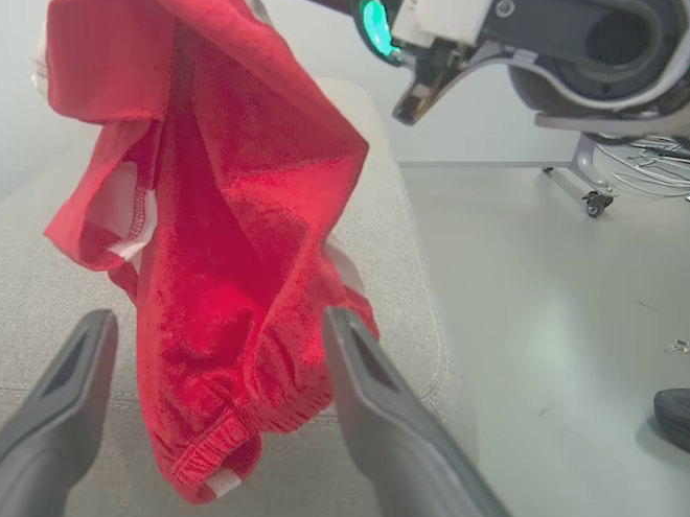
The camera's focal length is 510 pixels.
camera depth of point [8, 345] ... 35 cm
closest to lens, point [33, 436] or point [82, 301] ... point [33, 436]
point [495, 300] depth (from camera) ... 108 cm
point [592, 219] camera depth ... 145 cm
depth excess of point [587, 209] over point [414, 284] ... 100 cm
d(point [8, 345], point [414, 284]) ... 34 cm
